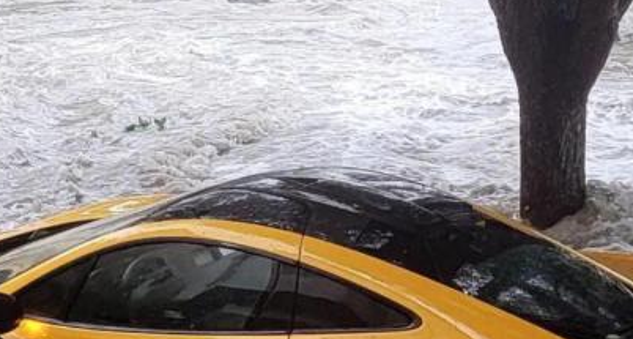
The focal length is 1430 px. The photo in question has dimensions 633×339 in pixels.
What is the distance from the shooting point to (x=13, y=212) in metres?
10.5

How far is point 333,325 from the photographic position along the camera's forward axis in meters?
4.67

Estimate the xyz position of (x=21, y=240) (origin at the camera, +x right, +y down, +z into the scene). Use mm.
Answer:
(-1295, 310, 6220)

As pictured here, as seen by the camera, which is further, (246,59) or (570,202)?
(246,59)

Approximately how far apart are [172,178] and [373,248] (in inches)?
264

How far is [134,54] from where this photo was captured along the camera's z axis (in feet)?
57.6

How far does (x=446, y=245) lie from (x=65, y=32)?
15.0 m

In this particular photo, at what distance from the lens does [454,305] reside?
4580 millimetres

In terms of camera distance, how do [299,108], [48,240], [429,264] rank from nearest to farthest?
[429,264] < [48,240] < [299,108]

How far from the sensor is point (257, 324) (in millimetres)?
4784

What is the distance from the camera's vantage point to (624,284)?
5.01m

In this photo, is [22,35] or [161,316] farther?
[22,35]

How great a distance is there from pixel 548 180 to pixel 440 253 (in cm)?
432

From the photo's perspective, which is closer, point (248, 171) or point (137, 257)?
point (137, 257)

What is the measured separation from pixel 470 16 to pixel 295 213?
57.1ft

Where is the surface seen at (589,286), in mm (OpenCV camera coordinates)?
(927, 396, 4888)

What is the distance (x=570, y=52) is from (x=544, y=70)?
0.19 meters

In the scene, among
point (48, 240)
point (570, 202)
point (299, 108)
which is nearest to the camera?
point (48, 240)

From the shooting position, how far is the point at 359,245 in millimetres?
4797

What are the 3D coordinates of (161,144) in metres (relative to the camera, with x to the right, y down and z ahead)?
(-1.36, -0.22, 12.53)

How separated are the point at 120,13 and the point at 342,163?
10314 mm

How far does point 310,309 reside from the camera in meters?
4.72

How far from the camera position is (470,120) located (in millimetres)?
13643
